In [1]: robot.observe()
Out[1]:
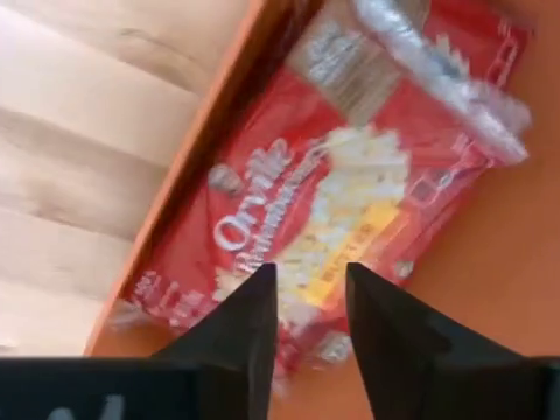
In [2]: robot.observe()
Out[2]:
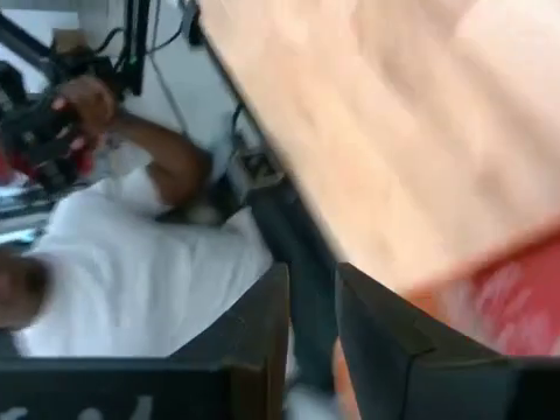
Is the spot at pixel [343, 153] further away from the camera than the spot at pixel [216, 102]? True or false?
False.
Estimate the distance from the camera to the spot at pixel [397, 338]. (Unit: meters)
Roughly 0.065 m.
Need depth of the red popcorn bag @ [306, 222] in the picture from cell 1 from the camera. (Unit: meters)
Roughly 0.160 m.
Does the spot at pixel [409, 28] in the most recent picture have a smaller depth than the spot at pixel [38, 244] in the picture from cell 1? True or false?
False.
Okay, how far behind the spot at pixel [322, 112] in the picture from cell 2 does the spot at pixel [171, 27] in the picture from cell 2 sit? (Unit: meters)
Roughly 0.239 m.
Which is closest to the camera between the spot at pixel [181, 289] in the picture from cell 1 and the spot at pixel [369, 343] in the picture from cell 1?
The spot at pixel [369, 343] in the picture from cell 1.
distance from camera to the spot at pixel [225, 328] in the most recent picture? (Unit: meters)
Roughly 0.066 m.
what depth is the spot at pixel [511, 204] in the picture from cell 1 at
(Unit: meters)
Roughly 0.194 m.
